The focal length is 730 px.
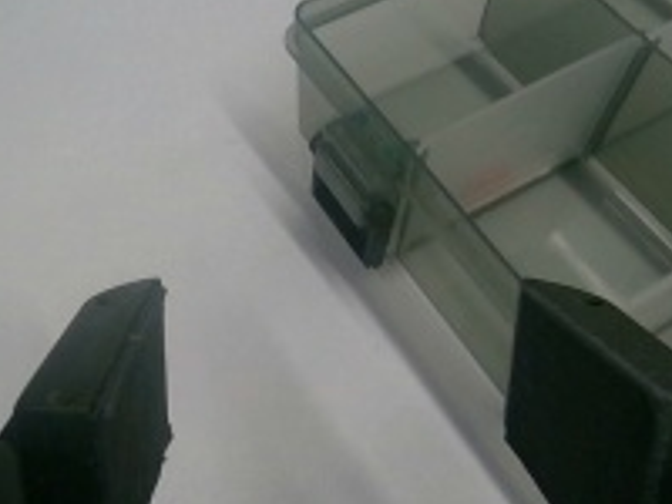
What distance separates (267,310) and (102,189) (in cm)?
5.8

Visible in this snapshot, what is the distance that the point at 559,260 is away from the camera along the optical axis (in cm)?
18.8

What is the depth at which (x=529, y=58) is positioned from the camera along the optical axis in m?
0.209

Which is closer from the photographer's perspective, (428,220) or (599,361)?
(599,361)

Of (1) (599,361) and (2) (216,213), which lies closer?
(1) (599,361)

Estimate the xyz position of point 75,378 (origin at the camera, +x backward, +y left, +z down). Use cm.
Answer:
(-7.4, 2.7, 1.3)

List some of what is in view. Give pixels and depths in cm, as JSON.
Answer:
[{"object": "box", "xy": [650, 156], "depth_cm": 18.6}]

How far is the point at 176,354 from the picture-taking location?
0.556 feet

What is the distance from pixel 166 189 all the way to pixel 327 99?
2.11 inches

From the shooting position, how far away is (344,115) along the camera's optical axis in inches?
6.42

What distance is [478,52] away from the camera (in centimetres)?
22.2

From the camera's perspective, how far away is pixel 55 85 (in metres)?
0.211

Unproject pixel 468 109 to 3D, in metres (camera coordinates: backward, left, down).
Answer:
(-0.212, -0.036, -0.040)

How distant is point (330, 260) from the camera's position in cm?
18.5

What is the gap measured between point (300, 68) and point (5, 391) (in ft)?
0.342

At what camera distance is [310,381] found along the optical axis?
0.551ft

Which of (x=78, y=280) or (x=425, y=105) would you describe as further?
(x=425, y=105)

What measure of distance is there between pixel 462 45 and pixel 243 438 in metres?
0.131
